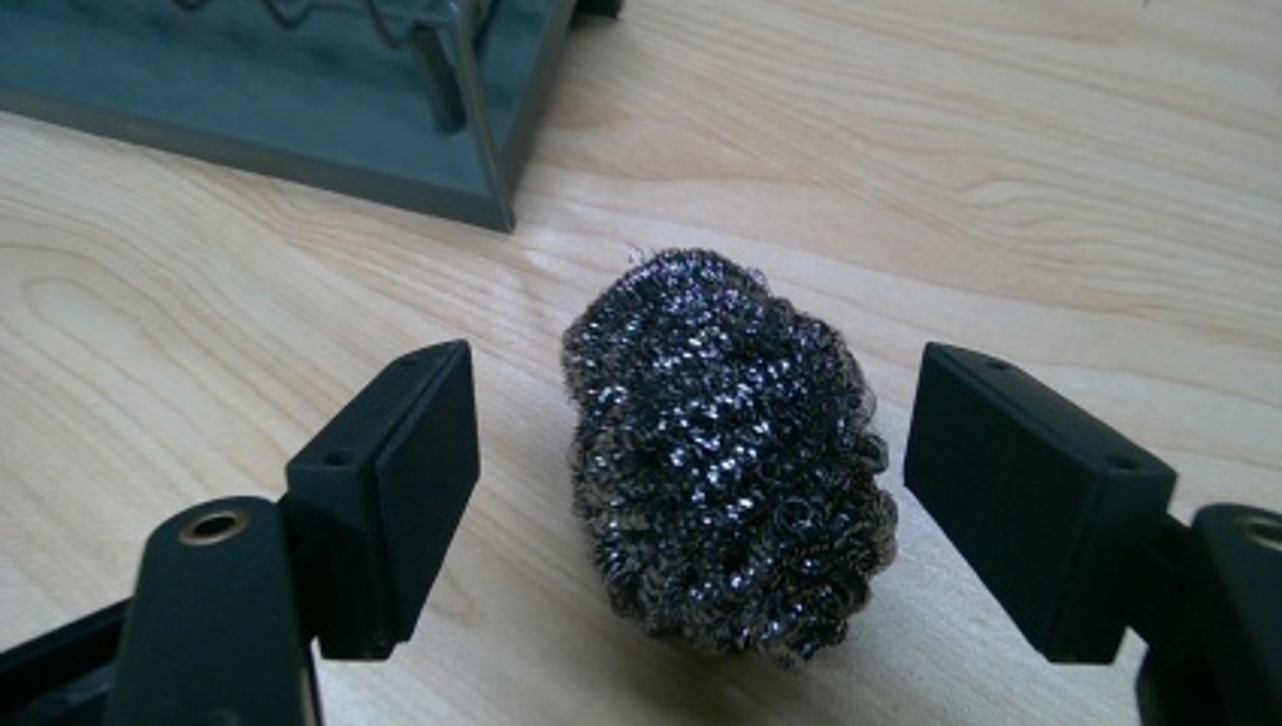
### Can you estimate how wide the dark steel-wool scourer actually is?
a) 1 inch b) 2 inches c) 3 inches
b

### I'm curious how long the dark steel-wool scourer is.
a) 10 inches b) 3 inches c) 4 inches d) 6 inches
b

